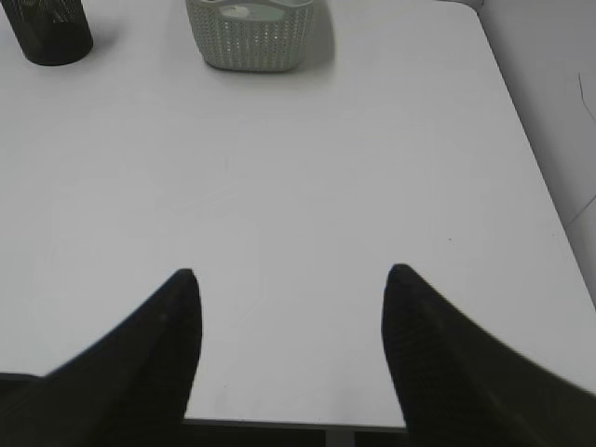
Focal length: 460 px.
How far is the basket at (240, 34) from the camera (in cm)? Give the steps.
Actual span: about 12.5 cm
Edge pixels: (194, 35), (308, 35)
Apparent span = 308 - 194 = 114 px
Depth = focal length * actual span / apparent span = 460 * 12.5 / 114 = 50.4 cm
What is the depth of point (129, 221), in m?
0.40
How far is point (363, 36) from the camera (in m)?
0.60
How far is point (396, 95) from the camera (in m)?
0.53
